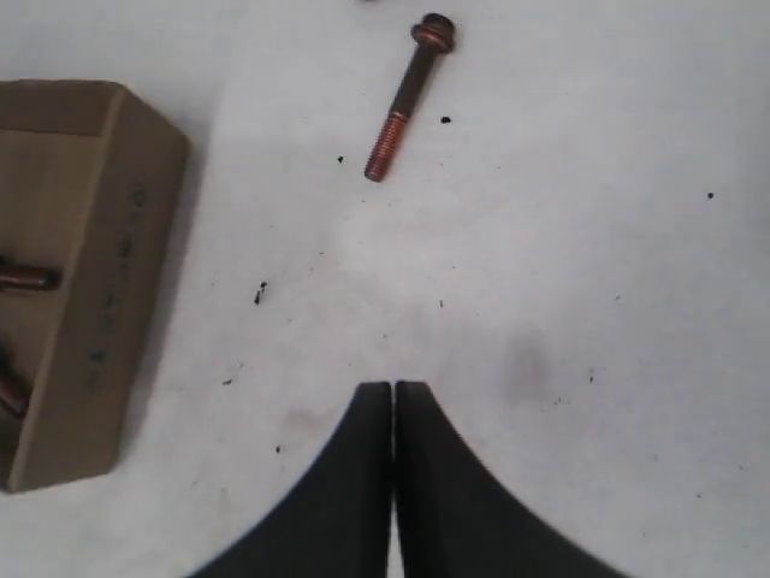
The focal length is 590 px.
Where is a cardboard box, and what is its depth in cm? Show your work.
Pixel: (114, 266)
Opposite edges: (95, 81), (95, 476)
Size in the image = 476 - 81 = 395 px
True size ~ 17.1 cm
Distance = focal length * true size / size in the image = 590 * 17.1 / 395 = 25.5 cm
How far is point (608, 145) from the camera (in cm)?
26.6
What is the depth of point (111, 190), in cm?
25.0
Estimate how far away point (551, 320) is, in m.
0.251
